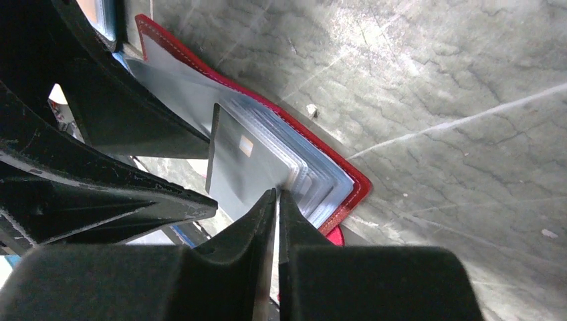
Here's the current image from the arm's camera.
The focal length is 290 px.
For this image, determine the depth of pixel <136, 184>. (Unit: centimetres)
~13.2 centimeters

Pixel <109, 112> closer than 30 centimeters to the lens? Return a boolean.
true

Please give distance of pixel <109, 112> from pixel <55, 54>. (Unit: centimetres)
~3.5 centimeters

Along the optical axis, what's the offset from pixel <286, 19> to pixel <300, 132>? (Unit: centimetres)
~2.3 centimeters

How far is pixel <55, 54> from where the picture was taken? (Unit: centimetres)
~13.2 centimeters

